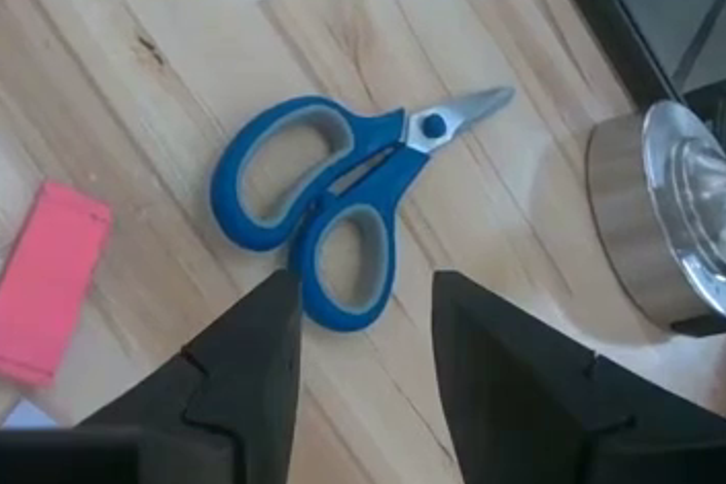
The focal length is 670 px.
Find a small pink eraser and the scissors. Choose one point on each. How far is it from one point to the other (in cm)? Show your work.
Small pink eraser: pixel (29, 316), depth: about 15.6 cm
Scissors: pixel (400, 134), depth: about 25.7 cm
Offset in the image plane: about 11.2 cm
Depth offset = 25.7 - 15.6 = 10.1 cm
Straight-line distance = sqrt(offset in the image plane^2 + depth offset^2) = sqrt(11.2^2 + 10.1^2) = 15.1 cm
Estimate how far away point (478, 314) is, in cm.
8.7
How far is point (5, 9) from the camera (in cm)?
18.3
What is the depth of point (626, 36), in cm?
41.5
